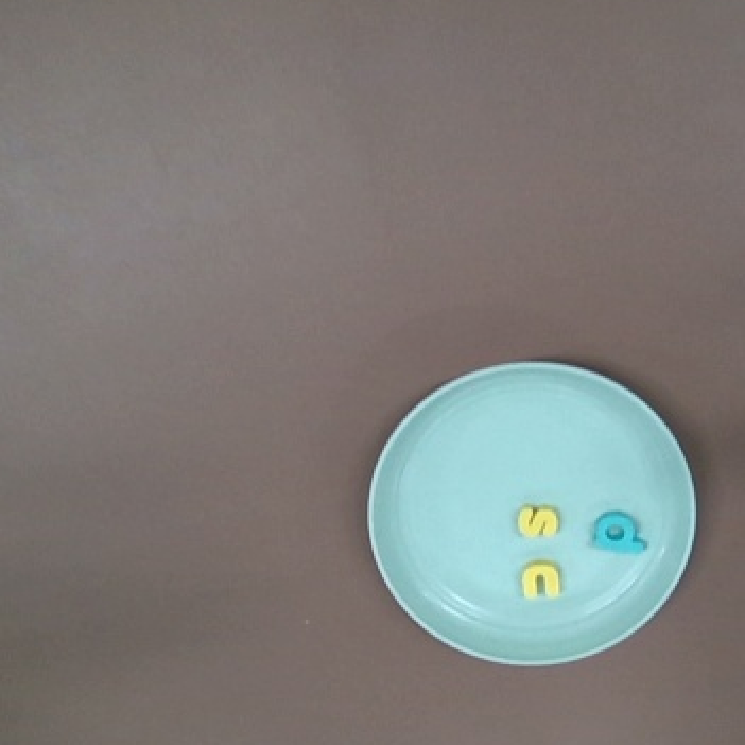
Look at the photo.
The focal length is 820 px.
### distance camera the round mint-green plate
~19.8 inches

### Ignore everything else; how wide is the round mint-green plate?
~7.7 inches

